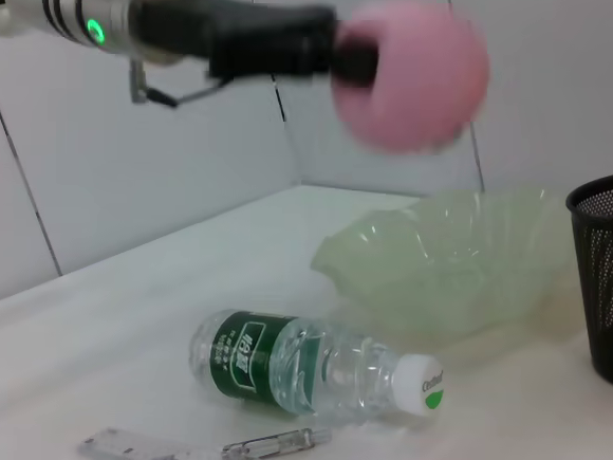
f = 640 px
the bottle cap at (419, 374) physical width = 0.03m.
